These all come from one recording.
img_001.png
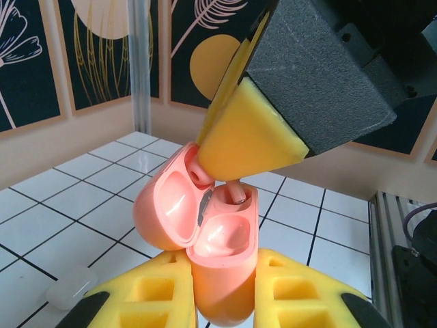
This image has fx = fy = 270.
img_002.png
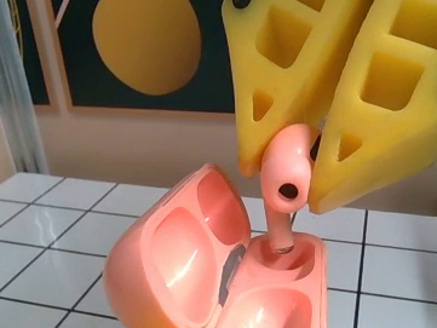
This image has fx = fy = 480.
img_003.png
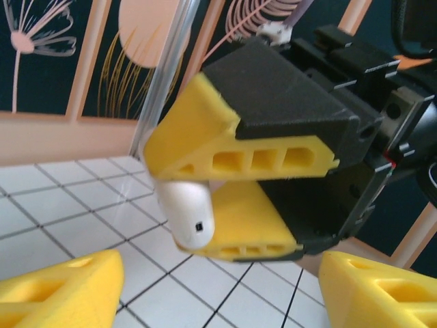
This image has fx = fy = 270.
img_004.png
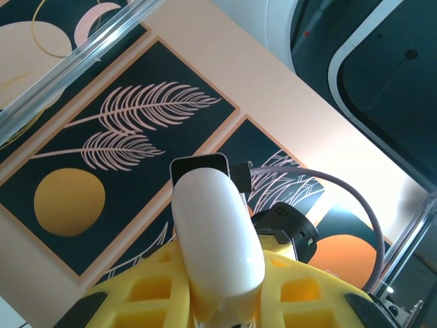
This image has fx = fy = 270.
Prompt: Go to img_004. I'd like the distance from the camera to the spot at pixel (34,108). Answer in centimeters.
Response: 71.5

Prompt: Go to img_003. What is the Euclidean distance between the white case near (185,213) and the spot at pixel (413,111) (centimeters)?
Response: 9.2

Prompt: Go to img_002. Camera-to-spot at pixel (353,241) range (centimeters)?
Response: 60.6

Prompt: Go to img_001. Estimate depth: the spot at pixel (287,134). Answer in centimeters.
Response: 8.9

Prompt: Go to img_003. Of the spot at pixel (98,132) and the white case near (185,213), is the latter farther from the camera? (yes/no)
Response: No

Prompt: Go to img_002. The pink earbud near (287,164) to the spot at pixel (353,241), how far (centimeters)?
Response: 54.2

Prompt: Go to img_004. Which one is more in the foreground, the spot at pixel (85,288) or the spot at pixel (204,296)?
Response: spot at pixel (204,296)

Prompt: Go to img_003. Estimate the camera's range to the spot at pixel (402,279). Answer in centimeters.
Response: 7.1

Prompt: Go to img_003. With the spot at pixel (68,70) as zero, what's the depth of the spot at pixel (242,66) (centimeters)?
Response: -48.0

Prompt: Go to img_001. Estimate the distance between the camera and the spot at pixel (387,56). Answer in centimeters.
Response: 10.1

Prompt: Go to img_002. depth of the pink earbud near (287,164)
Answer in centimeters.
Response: 9.9

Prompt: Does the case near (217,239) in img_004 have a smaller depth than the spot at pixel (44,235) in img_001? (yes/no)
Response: Yes

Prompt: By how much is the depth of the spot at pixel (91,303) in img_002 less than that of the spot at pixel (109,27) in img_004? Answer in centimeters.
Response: 21.7

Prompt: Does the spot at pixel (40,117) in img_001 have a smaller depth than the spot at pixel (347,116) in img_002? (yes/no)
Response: No

